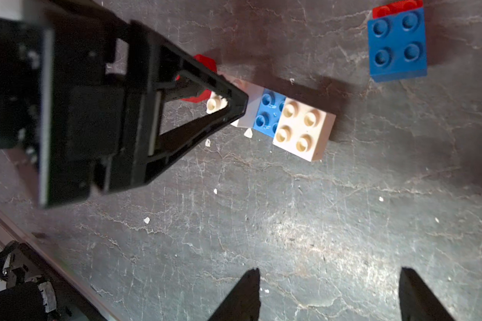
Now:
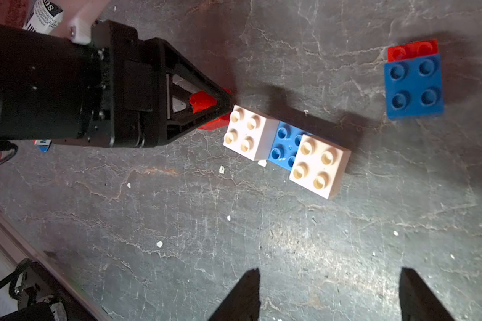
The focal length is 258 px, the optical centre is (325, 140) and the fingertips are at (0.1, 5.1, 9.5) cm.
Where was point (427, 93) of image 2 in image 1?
[410, 48]
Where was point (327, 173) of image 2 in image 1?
[310, 135]
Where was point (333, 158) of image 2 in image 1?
[315, 120]
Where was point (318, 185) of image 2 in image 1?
[301, 148]
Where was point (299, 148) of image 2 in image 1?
[282, 111]
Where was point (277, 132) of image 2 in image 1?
[261, 99]
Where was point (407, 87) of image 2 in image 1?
[390, 43]
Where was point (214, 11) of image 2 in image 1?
out of view
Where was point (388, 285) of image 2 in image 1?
[374, 251]
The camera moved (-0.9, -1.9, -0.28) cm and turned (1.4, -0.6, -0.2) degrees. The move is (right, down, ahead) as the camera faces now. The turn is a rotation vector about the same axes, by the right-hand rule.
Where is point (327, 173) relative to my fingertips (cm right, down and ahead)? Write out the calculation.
Same point in image 1: (310, 135)
Lens distortion: small, but non-square pixels can throw off triangulation
Depth by eye: about 16.9 cm
Right of the camera: about 0.1 cm
Down from the camera: about 2.0 cm
From the fingertips = (right, down, depth) - fingertips = (0.1, 2.0, 16.9) - (0.1, 5.1, 9.5) = (0.0, -3.1, 7.4) cm
Would closing now pinch that exact spot? no
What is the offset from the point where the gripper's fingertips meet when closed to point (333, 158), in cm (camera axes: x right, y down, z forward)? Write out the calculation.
Same point in image 1: (315, 120)
Lens distortion: small, but non-square pixels can throw off triangulation
Depth by eye: about 16.5 cm
Right of the camera: about 0.5 cm
Down from the camera: about 1.0 cm
From the fingertips = (right, down, depth) - fingertips = (0.5, 1.0, 16.5) - (0.1, 5.1, 9.5) = (0.4, -4.1, 7.0) cm
Would closing now pinch that exact spot? no
